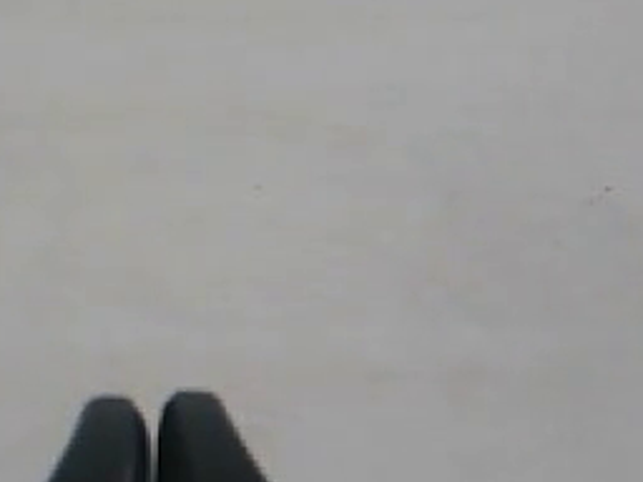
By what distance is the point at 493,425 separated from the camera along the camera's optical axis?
1.208 ft

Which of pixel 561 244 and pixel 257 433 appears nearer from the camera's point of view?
pixel 257 433

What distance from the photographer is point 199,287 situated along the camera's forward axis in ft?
1.311

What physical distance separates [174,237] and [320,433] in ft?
0.313

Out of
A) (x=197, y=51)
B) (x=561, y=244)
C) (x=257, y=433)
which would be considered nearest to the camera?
(x=257, y=433)

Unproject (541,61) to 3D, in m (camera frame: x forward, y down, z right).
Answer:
(0.532, -0.076, 0.091)

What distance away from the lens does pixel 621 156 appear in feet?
1.583

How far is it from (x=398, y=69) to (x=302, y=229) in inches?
4.68

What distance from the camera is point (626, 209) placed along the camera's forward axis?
17.94 inches

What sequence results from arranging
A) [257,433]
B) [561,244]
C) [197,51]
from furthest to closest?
[197,51]
[561,244]
[257,433]

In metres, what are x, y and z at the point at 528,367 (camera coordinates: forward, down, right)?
(0.388, 0.038, 0.061)

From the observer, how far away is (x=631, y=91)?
1.708 ft

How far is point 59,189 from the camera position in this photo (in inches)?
16.98

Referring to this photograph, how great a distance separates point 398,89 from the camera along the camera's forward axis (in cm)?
50.6

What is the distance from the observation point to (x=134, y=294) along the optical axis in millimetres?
393

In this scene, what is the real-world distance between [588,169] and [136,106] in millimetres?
171

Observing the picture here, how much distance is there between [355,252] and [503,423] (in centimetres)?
8.1

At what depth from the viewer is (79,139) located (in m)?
0.456

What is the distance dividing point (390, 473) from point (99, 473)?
258 mm

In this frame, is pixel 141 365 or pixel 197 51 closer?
pixel 141 365

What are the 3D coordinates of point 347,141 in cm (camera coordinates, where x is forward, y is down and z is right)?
(47.2, -3.8, 1.0)

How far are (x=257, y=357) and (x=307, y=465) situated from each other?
4.2 cm

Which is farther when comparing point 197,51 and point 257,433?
point 197,51
